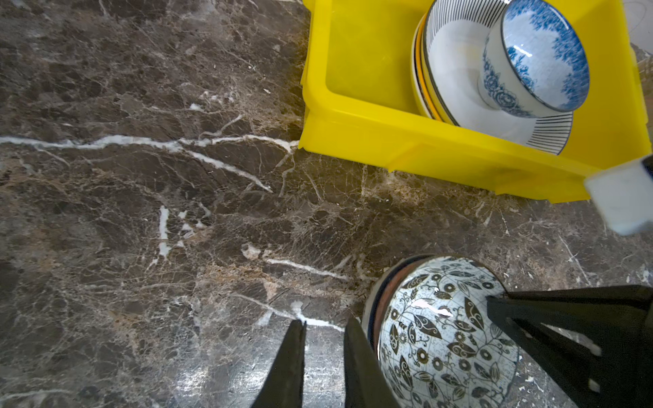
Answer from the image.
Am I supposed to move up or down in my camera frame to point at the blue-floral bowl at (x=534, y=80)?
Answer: Up
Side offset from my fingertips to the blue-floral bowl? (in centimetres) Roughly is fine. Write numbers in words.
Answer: Right by twenty-five centimetres
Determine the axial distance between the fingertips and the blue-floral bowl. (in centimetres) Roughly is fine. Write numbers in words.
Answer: Twenty-four centimetres
